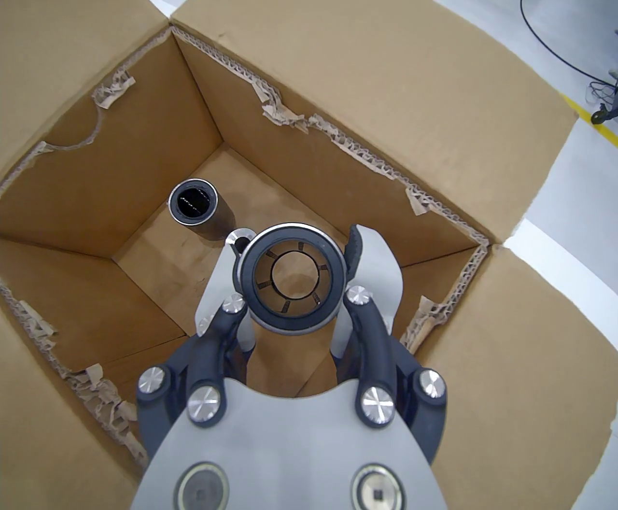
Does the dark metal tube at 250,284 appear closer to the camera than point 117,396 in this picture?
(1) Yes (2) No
1
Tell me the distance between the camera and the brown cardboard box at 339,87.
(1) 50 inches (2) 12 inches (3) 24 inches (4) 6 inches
4
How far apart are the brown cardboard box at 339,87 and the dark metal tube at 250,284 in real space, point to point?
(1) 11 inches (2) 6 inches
2
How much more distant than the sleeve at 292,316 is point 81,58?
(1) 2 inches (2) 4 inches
1
